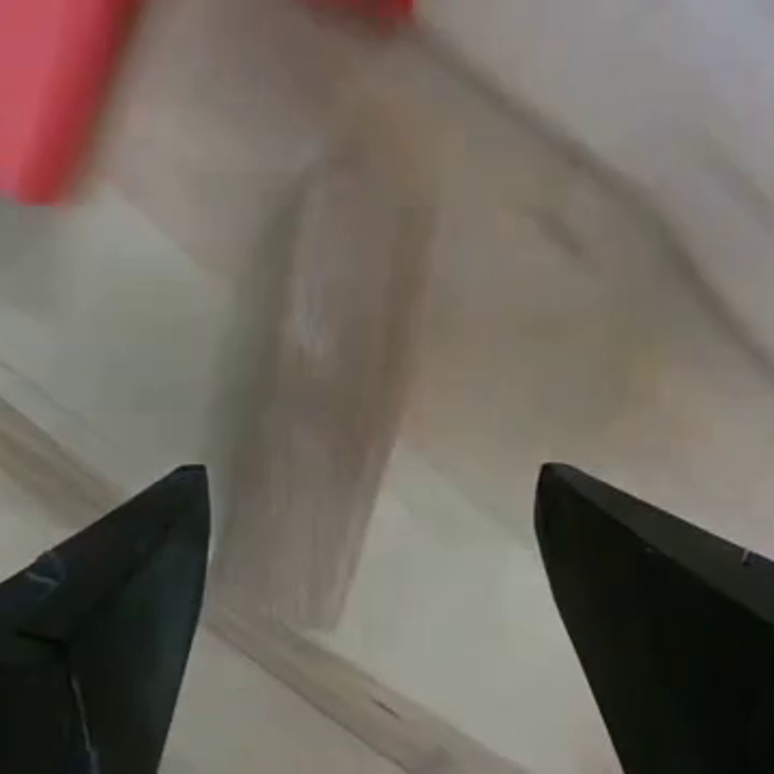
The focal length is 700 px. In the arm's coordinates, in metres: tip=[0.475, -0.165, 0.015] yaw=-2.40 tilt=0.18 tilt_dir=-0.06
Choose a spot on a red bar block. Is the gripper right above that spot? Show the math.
Red bar block: pixel (18, 54)
Going straight down, the gripper lands at: (393, 454)
Gap right in the image ≈ -0.057 m
Gap up in the image ≈ 0.067 m
Image right, in the arm's axes = (cos(yaw), sin(yaw)) = (cos(-2.40), sin(-2.40)) = (-0.737, -0.675)
Image up, in the arm's axes = (-sin(yaw), cos(yaw)) = (0.675, -0.737)
Move = gap right × image right + gap up × image up = -0.057 × (-0.737, -0.675) + 0.067 × (0.675, -0.737) = (0.087, -0.011) m
Goal = tip + move = (0.475, -0.165) + (0.087, -0.011) = (0.562, -0.176) m
Length of the move = √(0.087² + (-0.011)²) = 0.088 m
Lined up (within 0.02 m)? 0.088 ≥ 0.02, so no
